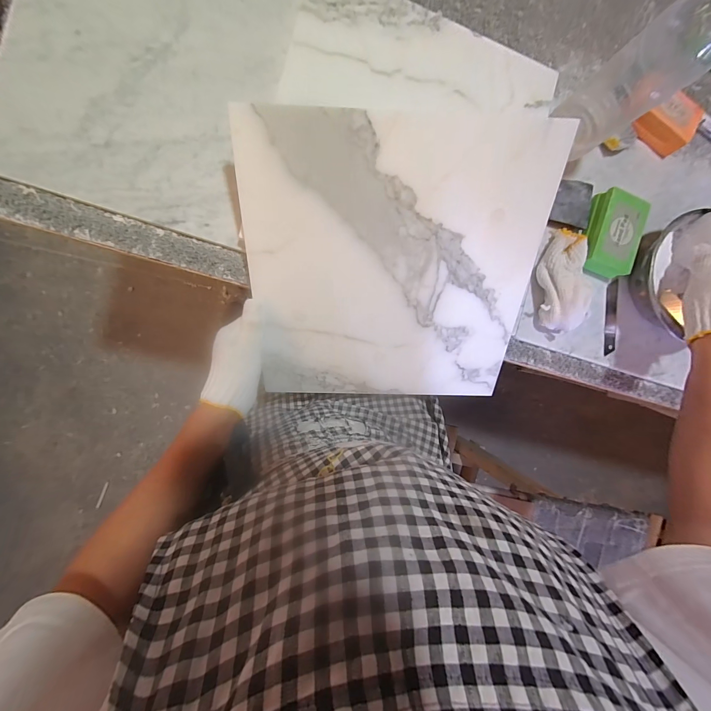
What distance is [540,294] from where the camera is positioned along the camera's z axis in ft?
1.344

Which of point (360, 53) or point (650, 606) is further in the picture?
point (360, 53)

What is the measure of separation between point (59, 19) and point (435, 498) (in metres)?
0.547

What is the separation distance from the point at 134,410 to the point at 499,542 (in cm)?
115.9

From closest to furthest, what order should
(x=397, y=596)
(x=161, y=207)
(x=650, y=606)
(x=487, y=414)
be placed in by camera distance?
1. (x=397, y=596)
2. (x=650, y=606)
3. (x=161, y=207)
4. (x=487, y=414)

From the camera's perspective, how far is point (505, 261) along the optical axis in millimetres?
341

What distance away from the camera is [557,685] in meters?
0.130

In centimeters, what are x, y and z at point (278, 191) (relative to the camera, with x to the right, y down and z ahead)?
(-7.3, -15.5, 30.4)

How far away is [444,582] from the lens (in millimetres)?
148

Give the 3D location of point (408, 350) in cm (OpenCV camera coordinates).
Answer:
(6.5, -0.6, 39.7)

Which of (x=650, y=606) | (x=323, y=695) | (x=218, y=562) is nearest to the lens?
(x=323, y=695)

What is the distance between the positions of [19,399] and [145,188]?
1.049m

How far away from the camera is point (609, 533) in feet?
1.985

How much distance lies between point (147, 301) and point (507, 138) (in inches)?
43.11

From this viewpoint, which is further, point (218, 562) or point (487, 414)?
point (487, 414)

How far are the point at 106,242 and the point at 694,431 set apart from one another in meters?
0.620

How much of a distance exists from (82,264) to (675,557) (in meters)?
1.397

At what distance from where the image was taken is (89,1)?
1.049 feet

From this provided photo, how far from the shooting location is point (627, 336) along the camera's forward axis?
437 mm

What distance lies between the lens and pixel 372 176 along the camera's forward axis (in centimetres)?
29.9

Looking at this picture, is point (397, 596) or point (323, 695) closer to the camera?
point (323, 695)

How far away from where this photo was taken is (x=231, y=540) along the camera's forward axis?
17.7cm

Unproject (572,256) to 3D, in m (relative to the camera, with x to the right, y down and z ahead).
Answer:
(0.268, -0.123, 0.399)
